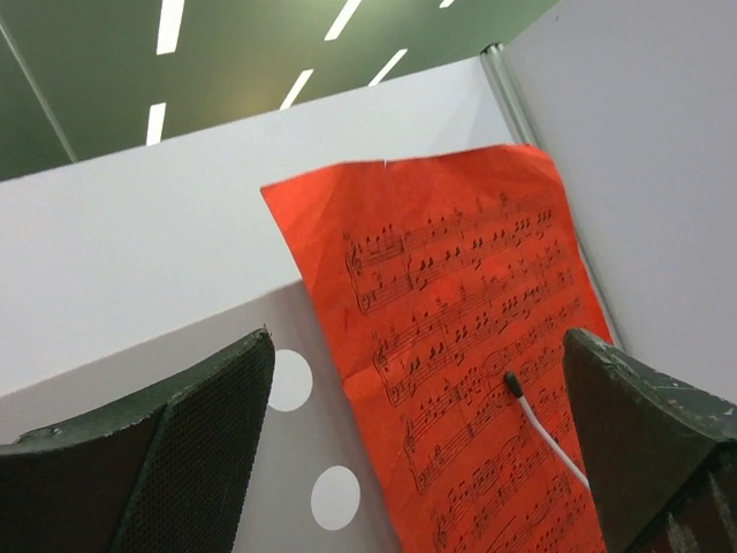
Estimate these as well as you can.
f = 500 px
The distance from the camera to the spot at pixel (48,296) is 0.546m.
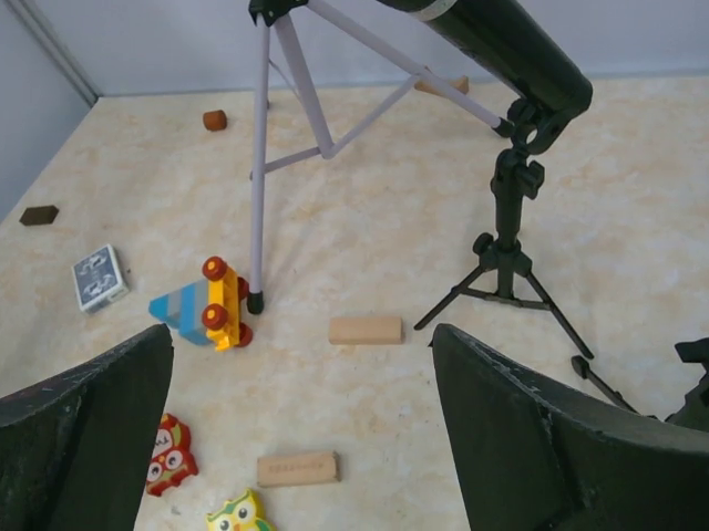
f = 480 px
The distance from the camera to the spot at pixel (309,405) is 0.474m.
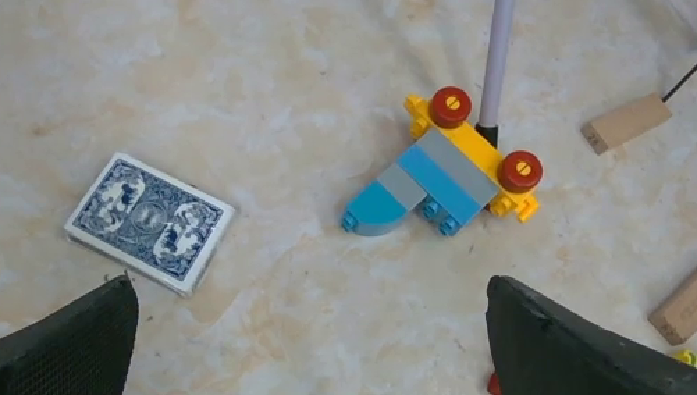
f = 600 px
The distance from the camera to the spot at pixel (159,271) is 0.369m.
